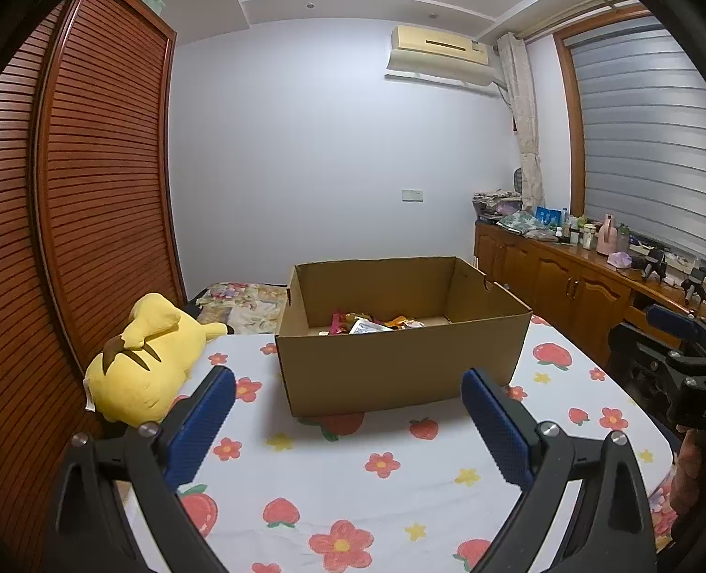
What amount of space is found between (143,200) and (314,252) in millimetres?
1446

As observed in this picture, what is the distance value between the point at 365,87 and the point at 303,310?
2.017m

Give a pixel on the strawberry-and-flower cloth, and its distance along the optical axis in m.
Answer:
(352, 481), 0.238 m

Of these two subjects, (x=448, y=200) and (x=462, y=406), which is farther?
(x=448, y=200)

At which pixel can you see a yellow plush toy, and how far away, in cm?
[144, 361], 48.8 cm

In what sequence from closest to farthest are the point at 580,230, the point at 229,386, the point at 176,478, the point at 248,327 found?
the point at 176,478, the point at 229,386, the point at 248,327, the point at 580,230

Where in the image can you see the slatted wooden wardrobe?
(75, 213)

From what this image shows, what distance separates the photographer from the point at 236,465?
0.246 metres

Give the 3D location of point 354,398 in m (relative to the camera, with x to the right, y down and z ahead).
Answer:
(0.002, 0.132, 0.316)

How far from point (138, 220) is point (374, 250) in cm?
173.3

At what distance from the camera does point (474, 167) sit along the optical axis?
2.082 m

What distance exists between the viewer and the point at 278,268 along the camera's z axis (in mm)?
2200

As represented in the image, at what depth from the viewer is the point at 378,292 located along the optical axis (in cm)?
52.0

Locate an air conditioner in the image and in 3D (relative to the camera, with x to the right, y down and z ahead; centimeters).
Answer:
(438, 51), at (64.8, -176.6, 151.5)

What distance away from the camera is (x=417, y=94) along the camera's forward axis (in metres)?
1.821

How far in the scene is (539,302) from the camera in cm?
153.2

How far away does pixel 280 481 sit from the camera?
234mm

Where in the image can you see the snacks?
(372, 326)

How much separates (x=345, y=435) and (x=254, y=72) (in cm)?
233.9

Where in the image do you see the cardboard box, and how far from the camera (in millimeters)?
[399,365], 301 millimeters

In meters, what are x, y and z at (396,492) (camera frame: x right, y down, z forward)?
(0.043, 0.201, 0.222)

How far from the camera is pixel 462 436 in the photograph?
28.1 cm

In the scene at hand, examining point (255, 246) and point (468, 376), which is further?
point (255, 246)
